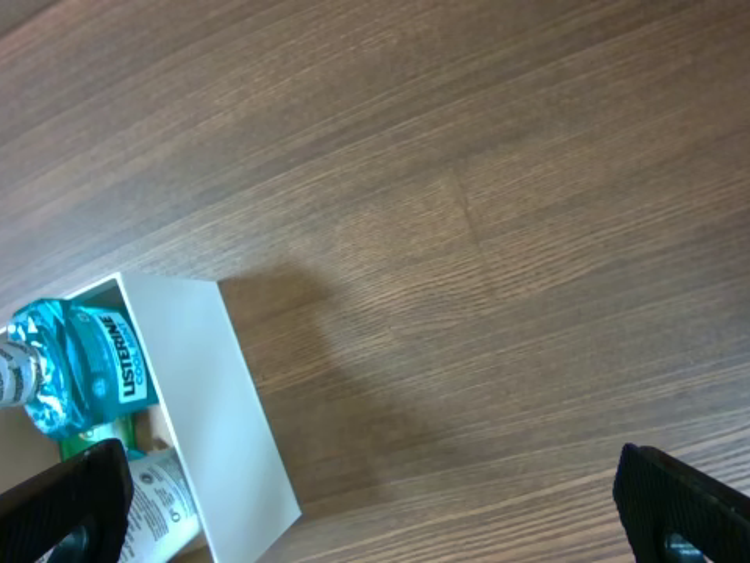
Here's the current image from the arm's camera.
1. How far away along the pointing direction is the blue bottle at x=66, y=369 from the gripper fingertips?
0.144 metres
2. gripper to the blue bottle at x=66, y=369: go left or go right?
left
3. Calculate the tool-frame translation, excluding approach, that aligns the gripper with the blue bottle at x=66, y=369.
left: 0.166 metres / down: 0.079 metres
